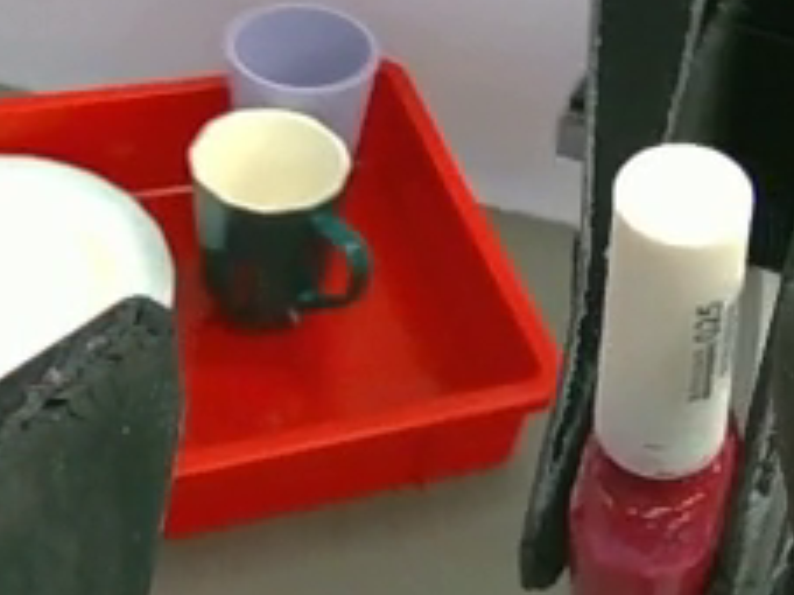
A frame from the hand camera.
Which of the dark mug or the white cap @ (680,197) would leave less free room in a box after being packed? the dark mug
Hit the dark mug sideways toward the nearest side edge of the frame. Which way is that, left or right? left
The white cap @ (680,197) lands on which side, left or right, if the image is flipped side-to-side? left
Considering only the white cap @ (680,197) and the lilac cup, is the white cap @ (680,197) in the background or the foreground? the foreground
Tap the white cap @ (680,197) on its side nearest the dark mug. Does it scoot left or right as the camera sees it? right
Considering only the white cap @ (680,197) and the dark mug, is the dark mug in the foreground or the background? the background
